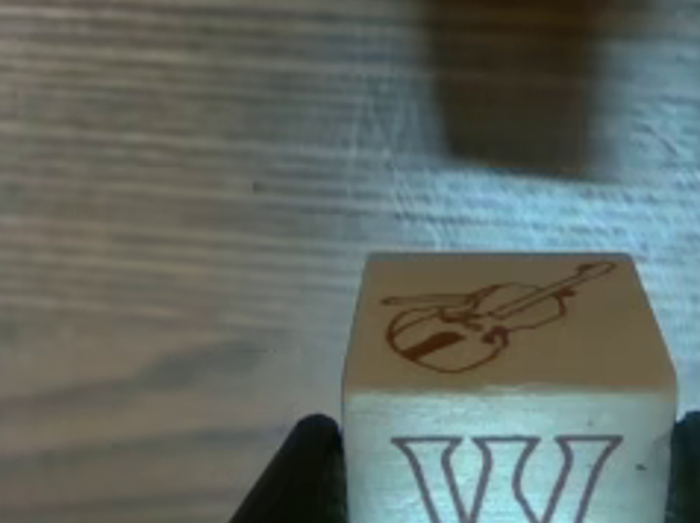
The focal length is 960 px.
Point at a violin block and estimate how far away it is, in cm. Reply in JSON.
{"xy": [510, 383], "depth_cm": 8.5}
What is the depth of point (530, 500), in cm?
8.6
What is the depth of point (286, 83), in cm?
13.3
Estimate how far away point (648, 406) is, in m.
0.084
